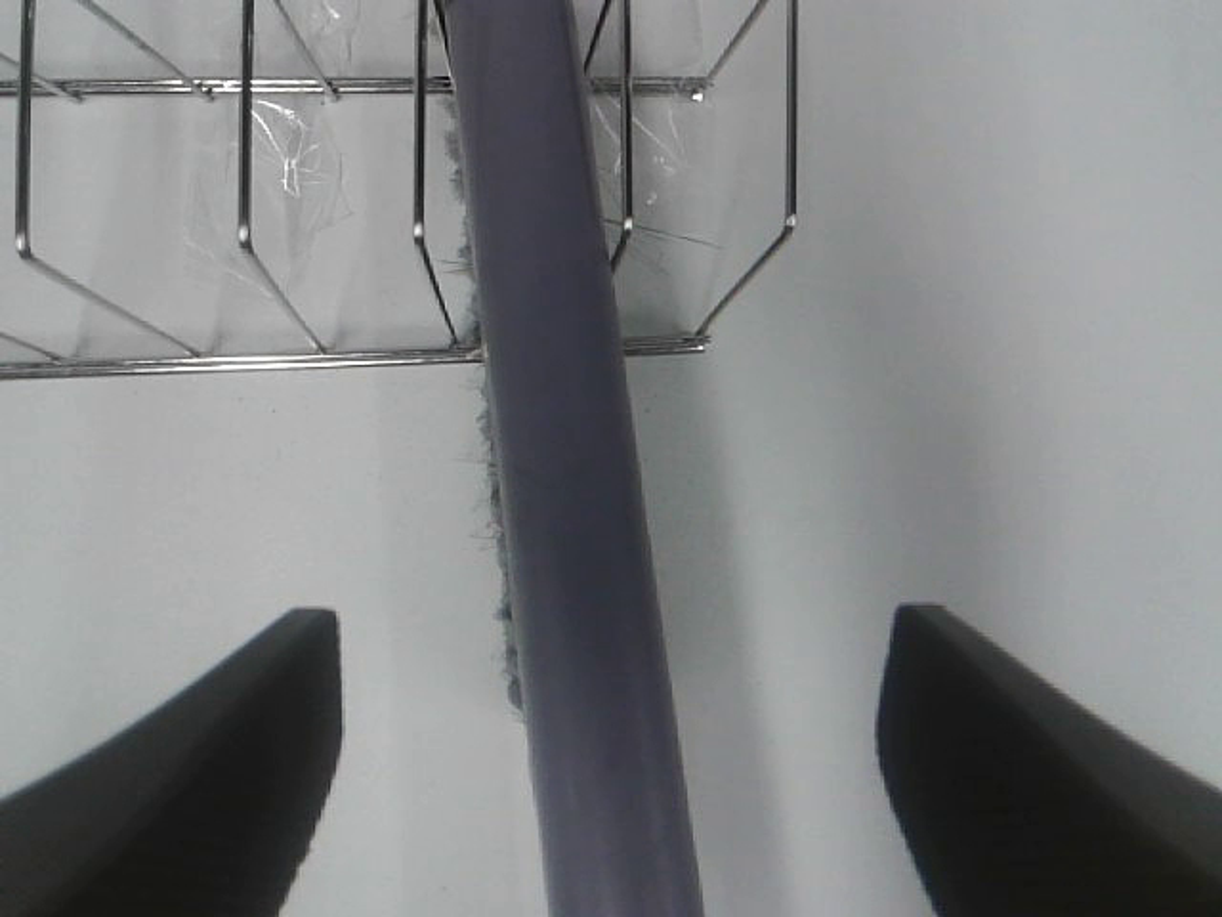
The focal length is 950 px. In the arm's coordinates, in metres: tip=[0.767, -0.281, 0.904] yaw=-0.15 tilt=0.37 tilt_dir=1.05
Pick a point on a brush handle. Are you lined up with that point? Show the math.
Brush handle: at (583, 593)
Spot straight below the gripper: (556, 579)
Offset right in the image ≈ 0.004 m
Offset up in the image ≈ -0.002 m
Image right, in the arm's axes = (cos(yaw), sin(yaw)) = (cos(-0.15), sin(-0.15)) = (0.989, -0.149)
Image up, in the arm's axes = (-sin(yaw), cos(yaw)) = (0.149, 0.989)
Move = offset right × image right + offset up × image up = 0.004 × (0.989, -0.149) + (-0.002) × (0.149, 0.989) = (0.004, -0.003) m
New position = tip + move = (0.767, -0.281) + (0.004, -0.003) = (0.771, -0.284) m
Distance to move = √(0.004² + (-0.003)²) = 0.005 m
Lined up (within 0.02 m)? 0.005 < 0.02, so yes
